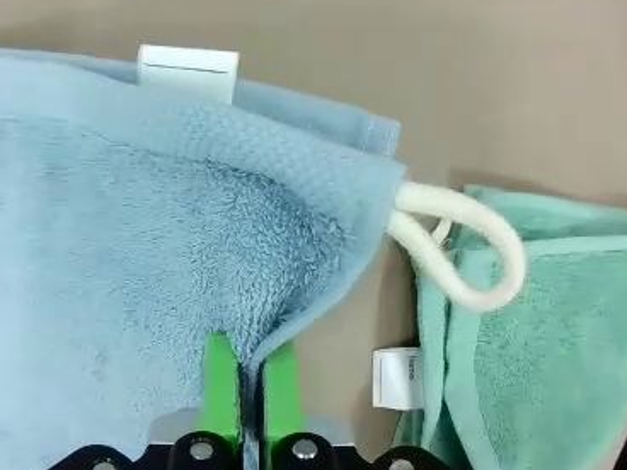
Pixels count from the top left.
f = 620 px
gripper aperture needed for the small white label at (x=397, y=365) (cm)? Roughly 2.3 cm.
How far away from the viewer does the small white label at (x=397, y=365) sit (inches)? Roughly 11.1 in.
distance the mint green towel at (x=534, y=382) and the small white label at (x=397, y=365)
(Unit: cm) Roughly 8.9 cm.
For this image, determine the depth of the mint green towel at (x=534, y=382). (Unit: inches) Roughly 12.0 in.
